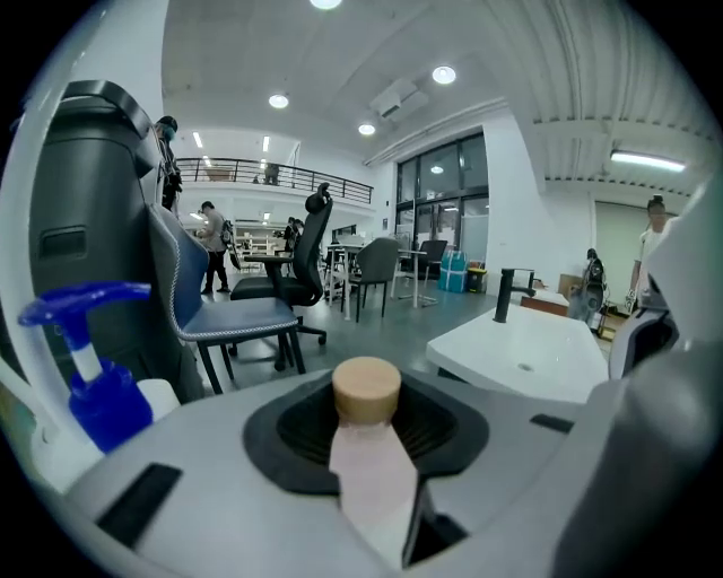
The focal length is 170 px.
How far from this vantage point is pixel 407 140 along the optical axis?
410.5cm

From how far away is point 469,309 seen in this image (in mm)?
2166

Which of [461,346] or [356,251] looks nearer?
[461,346]

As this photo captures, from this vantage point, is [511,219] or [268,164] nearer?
[511,219]

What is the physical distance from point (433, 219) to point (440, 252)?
10.235ft

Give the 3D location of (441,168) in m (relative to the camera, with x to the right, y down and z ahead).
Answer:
(2.346, -3.538, 4.187)

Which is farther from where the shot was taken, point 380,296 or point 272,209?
point 272,209

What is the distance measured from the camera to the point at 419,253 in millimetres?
1965

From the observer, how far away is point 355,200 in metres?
5.77

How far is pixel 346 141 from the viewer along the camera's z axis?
456.0cm

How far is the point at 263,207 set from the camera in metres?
4.28

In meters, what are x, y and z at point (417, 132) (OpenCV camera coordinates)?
(1.565, -4.398, 3.699)

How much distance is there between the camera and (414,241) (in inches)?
210.84

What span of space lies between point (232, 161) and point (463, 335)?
6.13m

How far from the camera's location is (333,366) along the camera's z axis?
936mm

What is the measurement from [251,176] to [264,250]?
7.190 feet

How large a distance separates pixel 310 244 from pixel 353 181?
581.5 cm
